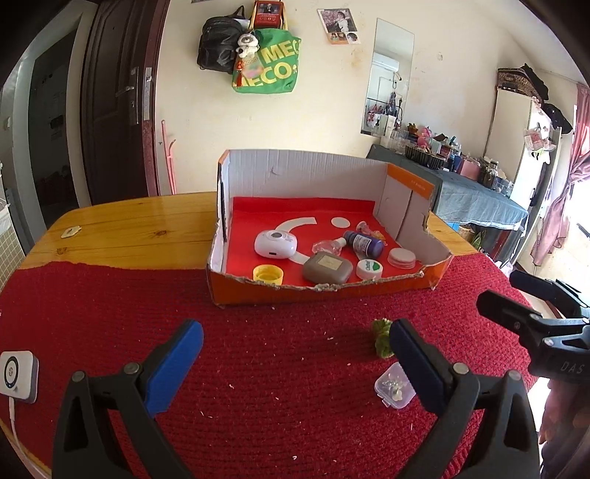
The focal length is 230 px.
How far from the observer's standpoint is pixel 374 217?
1.288ft

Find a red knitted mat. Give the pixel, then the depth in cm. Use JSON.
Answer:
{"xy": [258, 354], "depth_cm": 17.0}

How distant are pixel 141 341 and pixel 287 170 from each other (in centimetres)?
30.5

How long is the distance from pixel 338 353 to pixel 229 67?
1.203m

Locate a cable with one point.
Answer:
(11, 410)

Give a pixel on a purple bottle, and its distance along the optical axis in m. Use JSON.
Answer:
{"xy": [363, 244], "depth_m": 0.277}

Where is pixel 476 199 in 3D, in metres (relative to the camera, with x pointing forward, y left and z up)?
(0.821, -0.886, 0.274)

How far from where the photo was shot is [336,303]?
22.5 centimetres

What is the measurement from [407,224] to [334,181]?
0.457ft

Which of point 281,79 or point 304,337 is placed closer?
point 304,337

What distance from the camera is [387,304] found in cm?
22.9

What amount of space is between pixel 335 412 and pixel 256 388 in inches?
2.40

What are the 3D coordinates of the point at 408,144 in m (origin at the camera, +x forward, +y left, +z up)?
(1.084, -0.659, 0.649)

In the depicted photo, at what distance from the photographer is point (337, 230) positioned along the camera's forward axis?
1.139 feet

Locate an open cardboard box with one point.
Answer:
(391, 287)

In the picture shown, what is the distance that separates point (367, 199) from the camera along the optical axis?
1.261 feet

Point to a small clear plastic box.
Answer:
(394, 385)

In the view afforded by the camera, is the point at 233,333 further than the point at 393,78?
No

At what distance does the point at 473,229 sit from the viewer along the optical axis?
130.8 cm

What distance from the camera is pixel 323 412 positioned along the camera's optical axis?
0.441 feet

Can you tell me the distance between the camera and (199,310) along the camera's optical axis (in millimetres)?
197

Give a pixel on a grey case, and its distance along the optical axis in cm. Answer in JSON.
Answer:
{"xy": [327, 268], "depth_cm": 22.9}

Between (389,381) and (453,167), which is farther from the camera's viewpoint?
(453,167)
